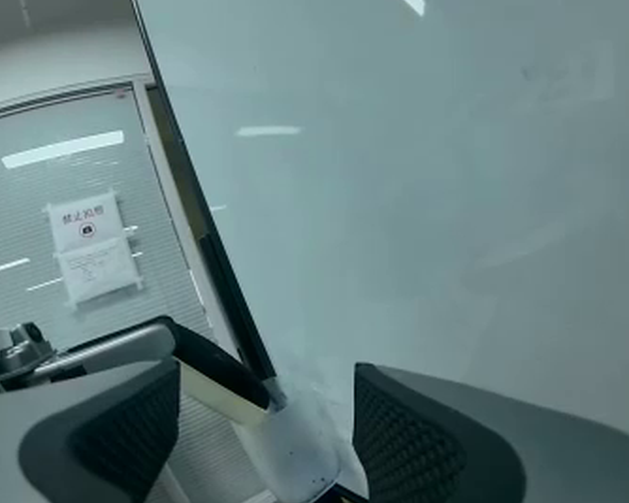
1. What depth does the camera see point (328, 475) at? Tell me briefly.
Maybe 212 mm.
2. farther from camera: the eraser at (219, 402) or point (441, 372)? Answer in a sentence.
The more distant is the eraser at (219, 402).
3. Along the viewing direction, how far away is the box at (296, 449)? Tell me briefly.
Looks like 204 mm.
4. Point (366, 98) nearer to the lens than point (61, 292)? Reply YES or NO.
YES.
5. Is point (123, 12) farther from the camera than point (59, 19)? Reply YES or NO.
YES.
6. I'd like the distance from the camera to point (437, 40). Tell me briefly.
93 mm or so.
